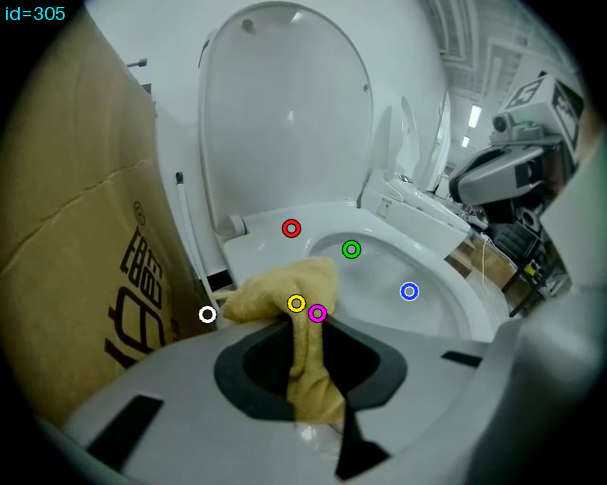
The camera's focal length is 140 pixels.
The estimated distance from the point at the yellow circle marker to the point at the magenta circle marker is 0.7 inches.
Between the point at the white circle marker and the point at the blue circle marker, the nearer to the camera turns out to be the point at the blue circle marker.
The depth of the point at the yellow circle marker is 3.7 inches.
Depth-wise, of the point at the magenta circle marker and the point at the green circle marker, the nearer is the point at the magenta circle marker.
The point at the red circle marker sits 8.9 inches from the camera.
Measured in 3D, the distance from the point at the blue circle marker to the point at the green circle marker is 7.0 inches.
